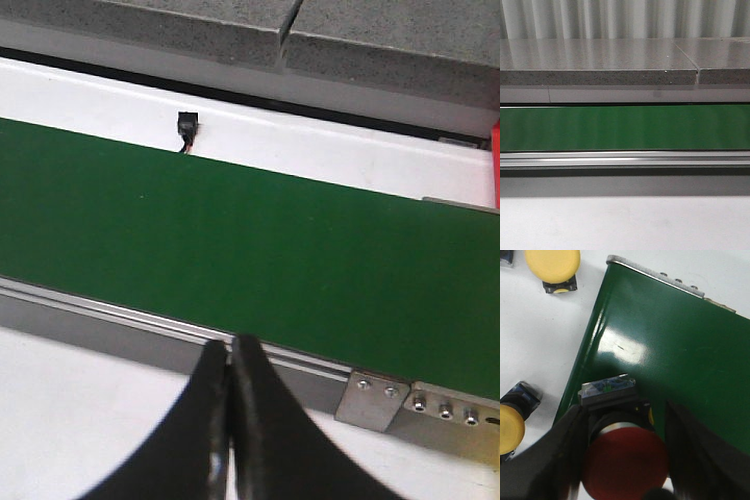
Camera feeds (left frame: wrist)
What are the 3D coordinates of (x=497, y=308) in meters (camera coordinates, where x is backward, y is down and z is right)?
(-0.330, 0.036, 0.154)

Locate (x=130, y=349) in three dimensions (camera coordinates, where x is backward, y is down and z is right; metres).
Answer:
(-0.355, 0.069, -0.083)

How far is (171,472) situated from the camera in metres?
0.066

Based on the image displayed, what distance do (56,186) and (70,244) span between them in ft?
0.198

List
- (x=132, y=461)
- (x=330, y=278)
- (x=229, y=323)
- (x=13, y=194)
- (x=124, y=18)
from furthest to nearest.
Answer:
(x=124, y=18)
(x=13, y=194)
(x=330, y=278)
(x=229, y=323)
(x=132, y=461)

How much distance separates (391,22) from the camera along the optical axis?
1.664 ft

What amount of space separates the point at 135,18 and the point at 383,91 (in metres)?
0.261

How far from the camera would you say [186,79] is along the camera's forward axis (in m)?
0.572

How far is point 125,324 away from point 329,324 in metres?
0.128

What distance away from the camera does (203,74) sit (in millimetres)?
561

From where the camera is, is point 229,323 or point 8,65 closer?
point 229,323

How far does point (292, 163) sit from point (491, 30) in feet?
0.748

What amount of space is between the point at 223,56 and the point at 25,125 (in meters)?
0.212

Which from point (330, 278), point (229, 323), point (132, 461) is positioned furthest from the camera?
point (330, 278)

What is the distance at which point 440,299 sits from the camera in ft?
1.090

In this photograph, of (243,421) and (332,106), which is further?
(332,106)

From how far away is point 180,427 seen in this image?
0.078 meters

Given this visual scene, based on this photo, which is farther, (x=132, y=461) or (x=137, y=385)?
(x=137, y=385)

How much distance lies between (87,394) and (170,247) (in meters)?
0.117

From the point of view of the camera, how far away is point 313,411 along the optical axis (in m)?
0.353

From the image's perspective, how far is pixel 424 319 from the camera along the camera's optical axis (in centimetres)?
32.2

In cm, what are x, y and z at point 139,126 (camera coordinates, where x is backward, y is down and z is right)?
(-53.7, -13.1, -11.7)

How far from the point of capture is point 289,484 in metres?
0.064
